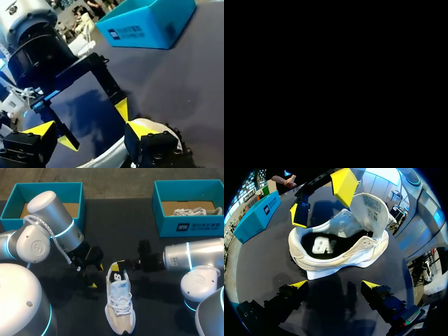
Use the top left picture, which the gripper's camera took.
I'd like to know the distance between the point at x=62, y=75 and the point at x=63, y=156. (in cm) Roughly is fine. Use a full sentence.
Taking depth into account, the point at x=62, y=75 and the point at x=63, y=156 are 25 centimeters apart.
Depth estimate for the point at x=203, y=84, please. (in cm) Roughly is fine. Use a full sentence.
The range from the camera to the point at x=203, y=84 is 23 centimeters.
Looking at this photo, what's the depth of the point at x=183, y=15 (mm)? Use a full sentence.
The point at x=183, y=15 lies at roughly 384 millimeters from the camera.
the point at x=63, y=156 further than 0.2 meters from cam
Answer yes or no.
yes
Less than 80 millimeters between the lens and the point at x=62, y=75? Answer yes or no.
no
